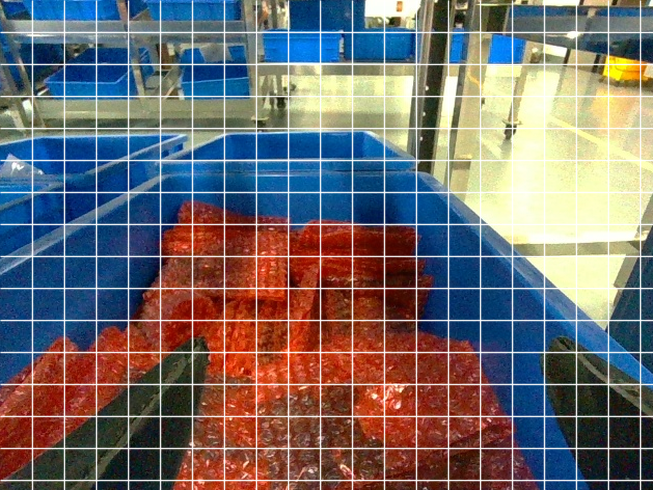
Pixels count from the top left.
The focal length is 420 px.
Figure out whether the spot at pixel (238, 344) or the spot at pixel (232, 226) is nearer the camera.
That would be the spot at pixel (238, 344).
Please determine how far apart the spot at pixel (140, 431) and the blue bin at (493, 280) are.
Straight line: 260 mm.
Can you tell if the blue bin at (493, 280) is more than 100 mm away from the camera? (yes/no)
Yes
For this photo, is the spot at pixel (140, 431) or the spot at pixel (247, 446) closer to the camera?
The spot at pixel (140, 431) is closer to the camera.
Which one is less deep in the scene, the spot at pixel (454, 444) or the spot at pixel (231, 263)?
The spot at pixel (454, 444) is nearer.
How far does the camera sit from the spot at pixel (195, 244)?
472 mm or so.
